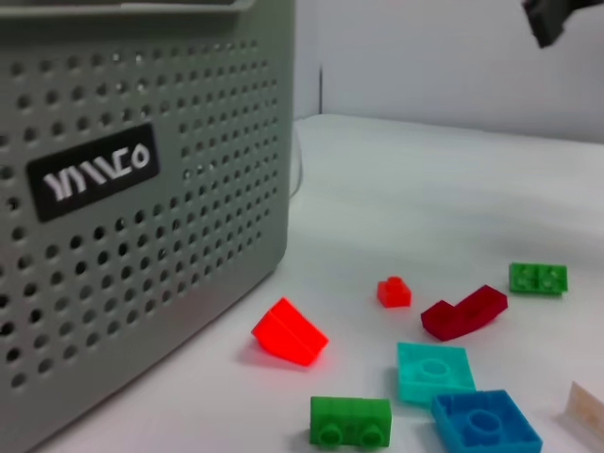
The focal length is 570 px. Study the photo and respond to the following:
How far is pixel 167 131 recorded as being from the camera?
237 mm

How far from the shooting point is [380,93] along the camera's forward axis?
0.83m

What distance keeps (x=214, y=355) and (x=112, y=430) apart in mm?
63

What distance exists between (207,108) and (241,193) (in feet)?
0.18

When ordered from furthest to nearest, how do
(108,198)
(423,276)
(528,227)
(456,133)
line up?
(456,133), (528,227), (423,276), (108,198)

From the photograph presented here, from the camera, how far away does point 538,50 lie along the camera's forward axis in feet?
2.38

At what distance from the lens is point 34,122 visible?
18.3 centimetres

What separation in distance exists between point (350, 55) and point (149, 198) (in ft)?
2.16

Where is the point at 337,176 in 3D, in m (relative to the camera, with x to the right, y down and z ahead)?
(0.041, -0.055, 0.575)

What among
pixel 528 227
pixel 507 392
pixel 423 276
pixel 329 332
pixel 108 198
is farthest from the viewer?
pixel 528 227

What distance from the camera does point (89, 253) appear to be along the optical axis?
21.2 centimetres

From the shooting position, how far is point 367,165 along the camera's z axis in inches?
23.97

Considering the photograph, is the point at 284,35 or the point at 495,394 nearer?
the point at 495,394

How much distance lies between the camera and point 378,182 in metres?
0.56

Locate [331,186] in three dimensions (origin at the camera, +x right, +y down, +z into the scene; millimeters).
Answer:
(34, -42, 542)

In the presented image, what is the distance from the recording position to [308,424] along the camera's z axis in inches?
9.43

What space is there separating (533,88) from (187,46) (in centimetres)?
62.4

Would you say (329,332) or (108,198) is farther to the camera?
(329,332)

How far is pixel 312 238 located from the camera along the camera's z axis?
1.394 feet

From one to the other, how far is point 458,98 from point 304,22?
0.23m

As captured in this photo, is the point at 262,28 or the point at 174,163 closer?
the point at 174,163

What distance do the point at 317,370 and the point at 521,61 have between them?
0.61m

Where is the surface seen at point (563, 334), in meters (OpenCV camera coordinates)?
(0.142, 0.055, 0.308)
